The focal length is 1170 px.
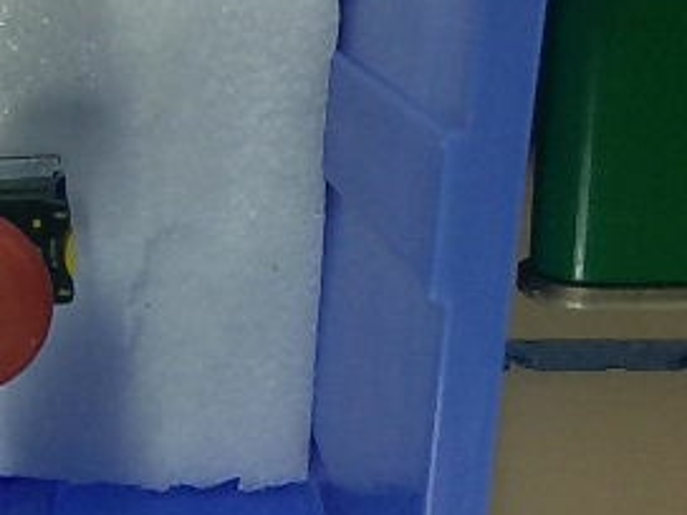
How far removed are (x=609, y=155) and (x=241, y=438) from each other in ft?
0.400

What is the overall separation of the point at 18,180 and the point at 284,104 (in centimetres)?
7.1

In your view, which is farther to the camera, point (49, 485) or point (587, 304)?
point (49, 485)

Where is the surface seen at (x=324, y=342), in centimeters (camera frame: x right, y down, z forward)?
(-0.5, 2.2, 30.9)

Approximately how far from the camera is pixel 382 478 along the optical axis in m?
0.245

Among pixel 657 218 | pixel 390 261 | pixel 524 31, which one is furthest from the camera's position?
pixel 657 218

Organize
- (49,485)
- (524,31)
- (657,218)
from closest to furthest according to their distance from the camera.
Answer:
(524,31)
(657,218)
(49,485)

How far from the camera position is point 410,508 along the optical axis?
225mm

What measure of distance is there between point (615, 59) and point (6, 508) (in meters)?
0.189

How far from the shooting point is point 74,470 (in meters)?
0.315

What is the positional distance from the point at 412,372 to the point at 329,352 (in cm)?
7.8

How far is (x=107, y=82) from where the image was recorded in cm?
28.7

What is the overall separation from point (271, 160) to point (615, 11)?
0.089 m

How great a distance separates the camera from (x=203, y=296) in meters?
0.307

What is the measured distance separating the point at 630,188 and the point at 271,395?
10.7 centimetres

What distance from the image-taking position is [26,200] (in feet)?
0.830

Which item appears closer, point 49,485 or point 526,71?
point 526,71

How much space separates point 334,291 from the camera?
0.299 meters

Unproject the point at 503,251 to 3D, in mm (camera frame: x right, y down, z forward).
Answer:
(27, -1, 204)

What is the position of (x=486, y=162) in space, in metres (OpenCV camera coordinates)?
(0.023, -0.016, 0.200)

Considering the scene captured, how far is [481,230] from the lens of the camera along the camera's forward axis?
0.665 ft

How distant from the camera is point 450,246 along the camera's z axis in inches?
8.00
